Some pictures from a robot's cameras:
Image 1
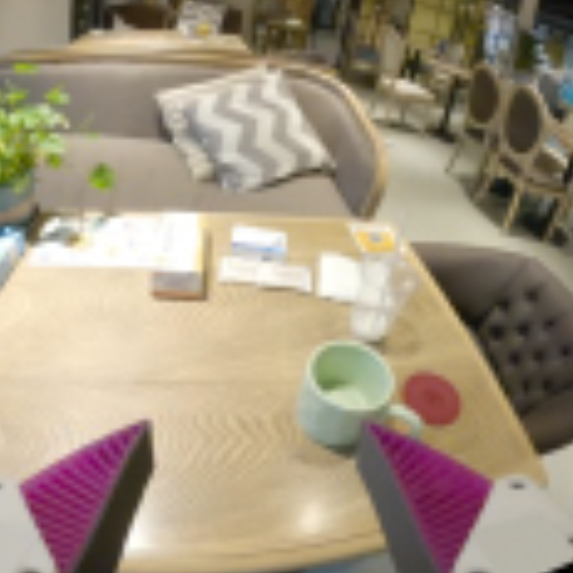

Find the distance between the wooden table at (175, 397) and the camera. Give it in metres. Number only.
0.49
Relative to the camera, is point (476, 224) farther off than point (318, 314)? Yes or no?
yes
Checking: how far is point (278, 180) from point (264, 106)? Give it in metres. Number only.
0.27
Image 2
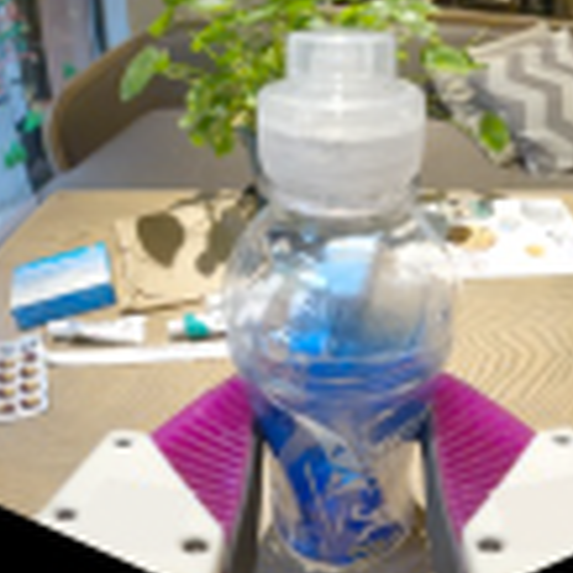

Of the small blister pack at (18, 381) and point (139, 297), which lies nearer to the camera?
small blister pack at (18, 381)
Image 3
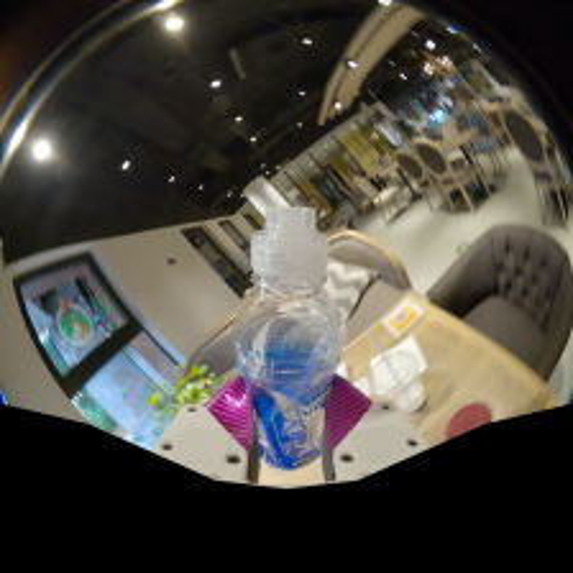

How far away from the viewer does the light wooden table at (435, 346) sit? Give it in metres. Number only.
0.39
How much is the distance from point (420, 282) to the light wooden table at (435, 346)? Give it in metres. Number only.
1.62
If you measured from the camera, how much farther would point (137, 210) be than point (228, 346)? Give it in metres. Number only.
0.93
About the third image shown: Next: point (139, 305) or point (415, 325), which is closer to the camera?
point (415, 325)
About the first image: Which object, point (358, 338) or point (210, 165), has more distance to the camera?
point (210, 165)
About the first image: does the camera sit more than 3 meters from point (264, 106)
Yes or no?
no
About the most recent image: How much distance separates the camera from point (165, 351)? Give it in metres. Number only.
1.88
